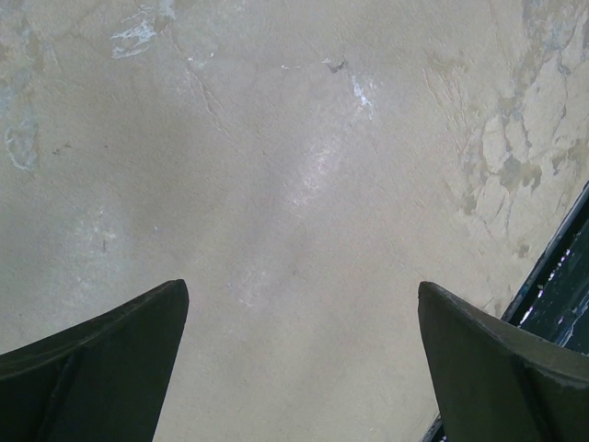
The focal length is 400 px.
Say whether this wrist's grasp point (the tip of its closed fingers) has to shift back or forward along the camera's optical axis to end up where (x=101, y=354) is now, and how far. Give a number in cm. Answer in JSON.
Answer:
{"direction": "back", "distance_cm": 5.6}

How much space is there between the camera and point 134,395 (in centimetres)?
10.8

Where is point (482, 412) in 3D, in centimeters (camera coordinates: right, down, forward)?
(4.3, 4.4, 8.7)

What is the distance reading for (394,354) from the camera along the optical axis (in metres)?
0.320

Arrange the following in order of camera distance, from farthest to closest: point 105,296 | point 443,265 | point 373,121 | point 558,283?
point 558,283 → point 443,265 → point 373,121 → point 105,296

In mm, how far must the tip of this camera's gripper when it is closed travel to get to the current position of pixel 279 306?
133

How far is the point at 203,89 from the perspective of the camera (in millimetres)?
228

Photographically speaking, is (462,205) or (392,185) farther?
(462,205)

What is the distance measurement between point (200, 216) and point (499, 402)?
7.78 inches

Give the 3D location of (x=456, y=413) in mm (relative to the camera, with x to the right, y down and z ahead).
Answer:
(44, 52, 103)

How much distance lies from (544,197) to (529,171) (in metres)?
0.033

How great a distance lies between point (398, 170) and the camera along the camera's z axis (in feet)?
0.917

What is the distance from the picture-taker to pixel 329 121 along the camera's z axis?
0.837 ft

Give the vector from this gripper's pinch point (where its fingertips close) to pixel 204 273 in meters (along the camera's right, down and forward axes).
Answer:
(-0.059, 0.008, 0.106)

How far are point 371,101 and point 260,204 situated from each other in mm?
100

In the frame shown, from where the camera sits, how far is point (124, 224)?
0.763 feet

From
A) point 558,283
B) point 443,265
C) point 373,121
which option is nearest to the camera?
point 373,121

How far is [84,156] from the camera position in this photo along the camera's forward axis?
8.59 inches

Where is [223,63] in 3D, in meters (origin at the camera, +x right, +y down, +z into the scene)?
(-0.040, -0.089, 0.228)

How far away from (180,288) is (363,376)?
22.1 centimetres

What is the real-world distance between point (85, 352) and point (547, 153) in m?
0.358

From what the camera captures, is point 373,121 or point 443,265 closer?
point 373,121

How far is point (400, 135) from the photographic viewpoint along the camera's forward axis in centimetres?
27.3

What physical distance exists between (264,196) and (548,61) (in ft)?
0.818

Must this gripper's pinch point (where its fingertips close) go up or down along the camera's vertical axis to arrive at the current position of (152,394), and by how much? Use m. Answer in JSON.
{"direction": "down", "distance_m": 0.026}

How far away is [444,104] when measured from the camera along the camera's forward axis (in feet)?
0.913

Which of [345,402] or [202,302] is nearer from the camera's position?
[202,302]
